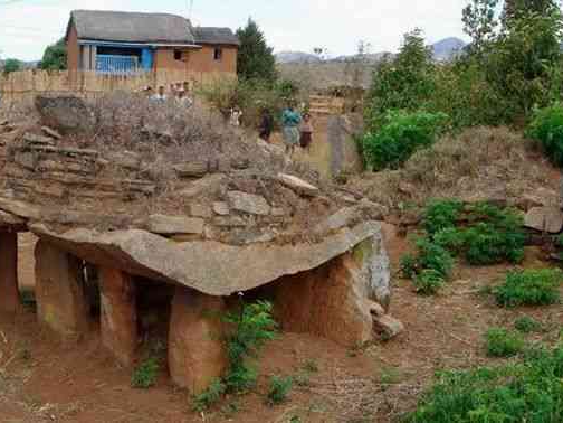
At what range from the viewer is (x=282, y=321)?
284 inches

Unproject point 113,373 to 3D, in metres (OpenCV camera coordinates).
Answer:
(-1.33, 1.28, 6.65)

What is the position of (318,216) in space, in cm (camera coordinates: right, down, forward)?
(30, 4, 674)

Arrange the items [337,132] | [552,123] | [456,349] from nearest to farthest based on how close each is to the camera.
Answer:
1. [456,349]
2. [552,123]
3. [337,132]

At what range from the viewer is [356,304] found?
22.9ft

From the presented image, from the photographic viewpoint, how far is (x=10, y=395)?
6.45 metres

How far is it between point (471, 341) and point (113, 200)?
343 cm

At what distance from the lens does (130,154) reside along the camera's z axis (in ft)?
21.6

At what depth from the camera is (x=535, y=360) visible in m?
6.12

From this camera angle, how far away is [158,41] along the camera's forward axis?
99.8 ft

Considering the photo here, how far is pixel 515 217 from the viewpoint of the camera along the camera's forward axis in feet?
33.8

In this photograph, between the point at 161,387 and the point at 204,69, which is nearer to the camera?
the point at 161,387

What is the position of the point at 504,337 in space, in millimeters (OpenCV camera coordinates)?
(1883, 1062, 7190)

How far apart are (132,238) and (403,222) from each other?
19.8ft

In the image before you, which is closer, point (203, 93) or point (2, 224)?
point (2, 224)

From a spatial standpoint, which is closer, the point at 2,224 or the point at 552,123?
the point at 2,224

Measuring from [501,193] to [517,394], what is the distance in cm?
604

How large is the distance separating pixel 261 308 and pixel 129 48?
26.0 metres

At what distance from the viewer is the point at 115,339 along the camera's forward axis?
678cm

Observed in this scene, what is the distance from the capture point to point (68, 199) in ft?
21.5

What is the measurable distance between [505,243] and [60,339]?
541 centimetres

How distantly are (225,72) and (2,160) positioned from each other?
24701mm

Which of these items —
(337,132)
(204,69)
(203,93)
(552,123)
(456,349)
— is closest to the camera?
(456,349)
